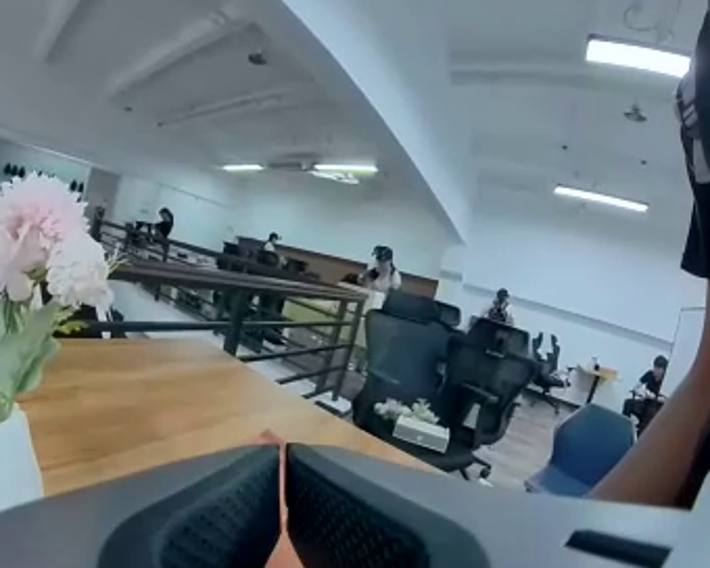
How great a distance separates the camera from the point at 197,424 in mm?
538

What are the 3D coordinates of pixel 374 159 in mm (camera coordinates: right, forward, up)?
(390, 5409, 2155)

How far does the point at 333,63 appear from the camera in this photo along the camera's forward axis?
62.42 inches

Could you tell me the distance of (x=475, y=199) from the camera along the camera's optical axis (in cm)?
556.6

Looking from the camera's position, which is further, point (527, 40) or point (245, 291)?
point (527, 40)

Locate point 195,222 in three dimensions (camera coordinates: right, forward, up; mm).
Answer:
(-2804, 5106, 1137)

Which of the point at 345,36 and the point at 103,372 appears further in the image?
the point at 345,36

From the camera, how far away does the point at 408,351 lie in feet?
6.280

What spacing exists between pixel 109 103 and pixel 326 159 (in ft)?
13.516

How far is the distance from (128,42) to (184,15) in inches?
46.74

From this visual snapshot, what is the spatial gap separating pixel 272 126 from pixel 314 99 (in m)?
1.262

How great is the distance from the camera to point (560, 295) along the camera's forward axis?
16.448ft

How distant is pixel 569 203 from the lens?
5.034 metres

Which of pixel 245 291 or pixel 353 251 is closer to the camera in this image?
pixel 245 291

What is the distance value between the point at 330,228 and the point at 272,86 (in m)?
2.603

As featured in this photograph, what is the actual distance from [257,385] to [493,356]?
4.730ft

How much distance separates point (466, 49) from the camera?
2834 mm

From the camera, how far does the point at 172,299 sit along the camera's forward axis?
377.4cm

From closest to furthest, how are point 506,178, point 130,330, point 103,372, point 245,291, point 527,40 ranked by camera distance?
point 103,372 < point 130,330 < point 245,291 < point 527,40 < point 506,178

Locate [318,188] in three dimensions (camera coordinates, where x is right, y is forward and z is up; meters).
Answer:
(-0.642, 5.773, 1.780)

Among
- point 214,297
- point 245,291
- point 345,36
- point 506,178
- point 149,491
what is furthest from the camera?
point 506,178

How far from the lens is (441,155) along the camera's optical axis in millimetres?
3418

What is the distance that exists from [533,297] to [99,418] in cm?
585.9
